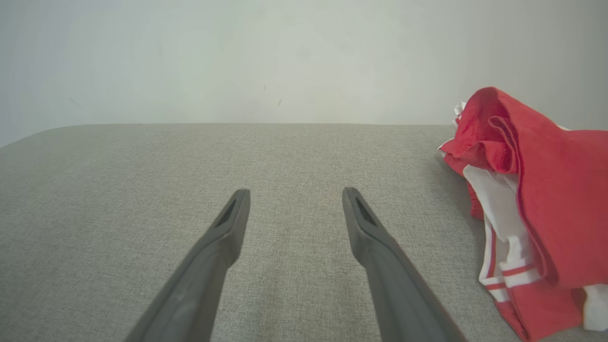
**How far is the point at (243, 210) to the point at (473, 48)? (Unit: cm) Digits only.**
61.2

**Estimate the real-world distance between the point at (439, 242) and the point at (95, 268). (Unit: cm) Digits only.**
29.1

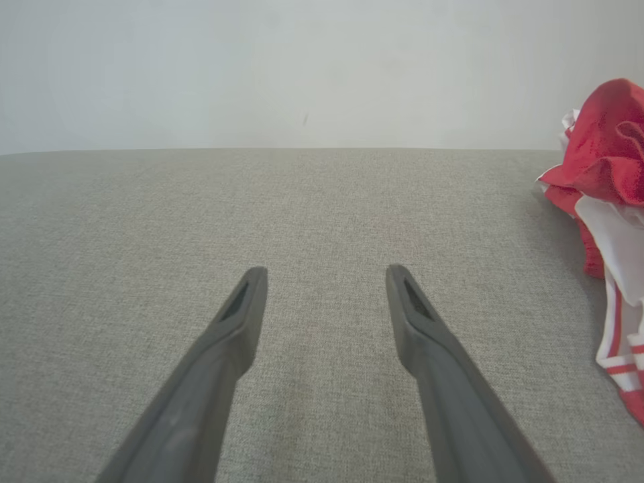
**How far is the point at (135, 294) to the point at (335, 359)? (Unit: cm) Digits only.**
13.8

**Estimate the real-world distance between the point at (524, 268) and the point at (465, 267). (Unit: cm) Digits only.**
3.9

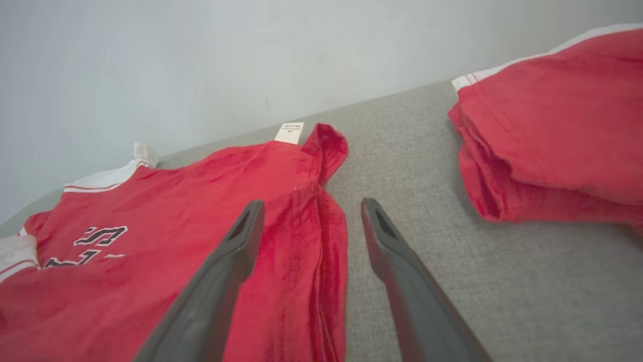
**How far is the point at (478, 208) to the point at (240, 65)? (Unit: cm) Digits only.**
48.8

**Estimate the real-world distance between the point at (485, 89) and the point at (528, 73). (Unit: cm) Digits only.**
2.8

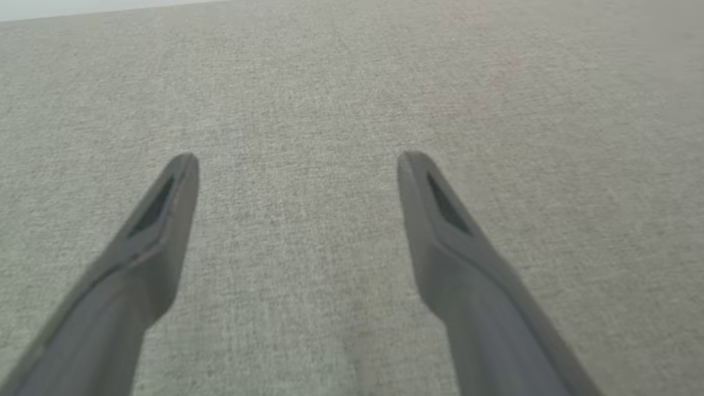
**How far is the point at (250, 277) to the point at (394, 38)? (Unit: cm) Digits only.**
18.6

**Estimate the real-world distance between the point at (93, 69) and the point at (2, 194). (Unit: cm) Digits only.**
10.8

